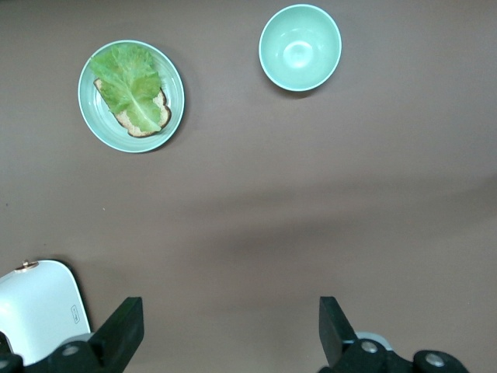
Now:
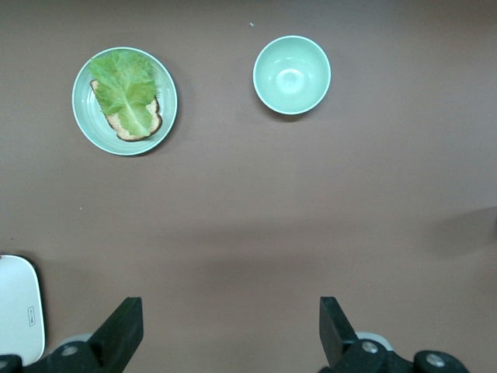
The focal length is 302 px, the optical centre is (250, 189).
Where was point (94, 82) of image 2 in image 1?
[97, 81]
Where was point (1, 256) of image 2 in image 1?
[38, 261]
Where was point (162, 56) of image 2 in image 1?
[162, 44]
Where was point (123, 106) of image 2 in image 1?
[130, 103]
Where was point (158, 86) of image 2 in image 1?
[162, 77]
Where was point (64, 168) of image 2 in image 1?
[81, 171]
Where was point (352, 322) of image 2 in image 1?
[383, 292]
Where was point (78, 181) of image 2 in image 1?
[97, 183]
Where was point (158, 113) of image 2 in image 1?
[166, 105]
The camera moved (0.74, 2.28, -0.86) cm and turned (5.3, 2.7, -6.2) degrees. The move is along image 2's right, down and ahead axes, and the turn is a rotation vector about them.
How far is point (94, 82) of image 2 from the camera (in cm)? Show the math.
Same point in image 1: (97, 81)
Lens distortion: small
Without the rotation = (97, 81) rotated by (-5.3, -2.7, 6.2) degrees = (95, 93)
Disparity in y = 93 - 82 = 11 px
Pixels from centre = 93 - 189 = -96 px
Depth = (focal length × move down - pixels from centre × move ahead) / disparity = (302 × 2.28 - (-96) × (-0.86)) / 11 = (688.56 - 82.56) / 11 = 606 / 11 = 55.1 cm
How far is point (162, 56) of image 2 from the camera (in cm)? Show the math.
Same point in image 1: (162, 44)
Lens distortion: small
Without the rotation = (162, 44) rotated by (-5.3, -2.7, 6.2) degrees = (165, 66)
Disparity in y = 66 - 56 = 10 px
Pixels from centre = 66 - 189 = -123 px
Depth = (focal length × move down - pixels from centre × move ahead) / disparity = (302 × 2.28 - (-123) × (-0.86)) / 10 = (688.56 - 105.78) / 10 = 582.78 / 10 = 58.3 cm
